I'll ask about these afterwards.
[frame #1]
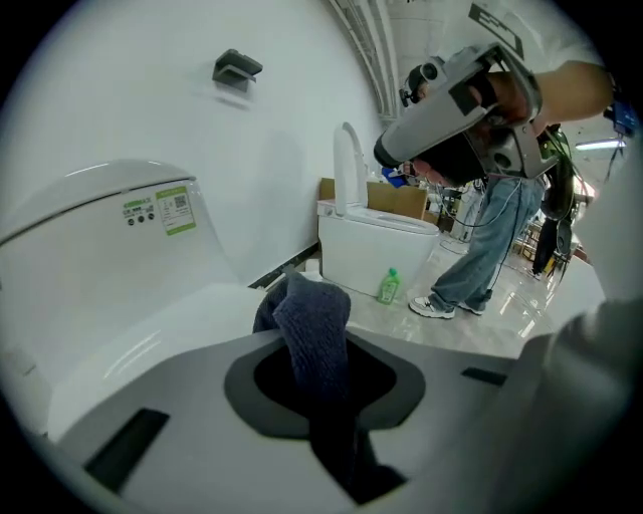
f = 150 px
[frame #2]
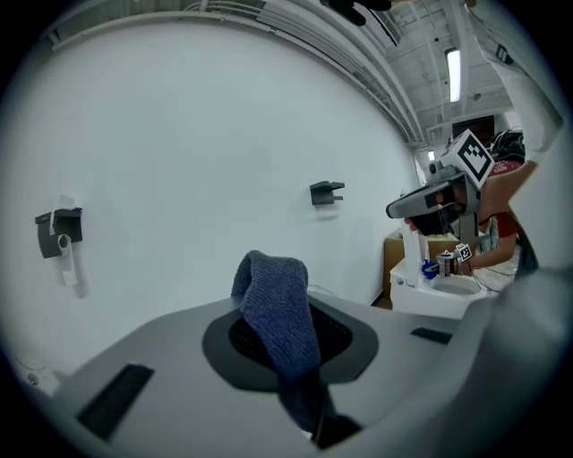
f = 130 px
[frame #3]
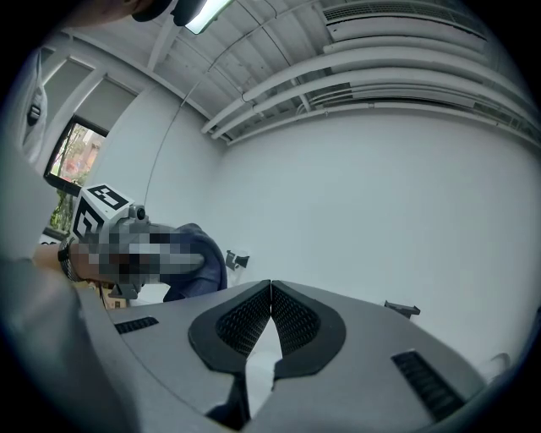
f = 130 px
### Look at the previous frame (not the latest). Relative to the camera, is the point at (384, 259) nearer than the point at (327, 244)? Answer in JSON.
{"estimate": false}

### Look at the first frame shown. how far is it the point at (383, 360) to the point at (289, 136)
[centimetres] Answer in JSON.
{"estimate_cm": 101.8}

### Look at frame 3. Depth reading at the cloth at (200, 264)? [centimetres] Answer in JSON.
{"estimate_cm": 15.6}

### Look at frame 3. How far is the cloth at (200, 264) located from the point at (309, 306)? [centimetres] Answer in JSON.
{"estimate_cm": 15.1}

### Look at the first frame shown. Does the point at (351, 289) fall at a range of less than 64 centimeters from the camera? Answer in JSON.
{"estimate": false}

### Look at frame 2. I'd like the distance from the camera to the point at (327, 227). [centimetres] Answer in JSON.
{"estimate_cm": 71.0}

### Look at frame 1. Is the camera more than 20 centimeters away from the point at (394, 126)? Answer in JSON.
{"estimate": false}

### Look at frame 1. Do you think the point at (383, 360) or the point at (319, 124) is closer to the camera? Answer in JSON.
{"estimate": "point at (383, 360)"}

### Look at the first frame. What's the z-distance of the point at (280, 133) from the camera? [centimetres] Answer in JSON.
{"estimate_cm": 67.3}

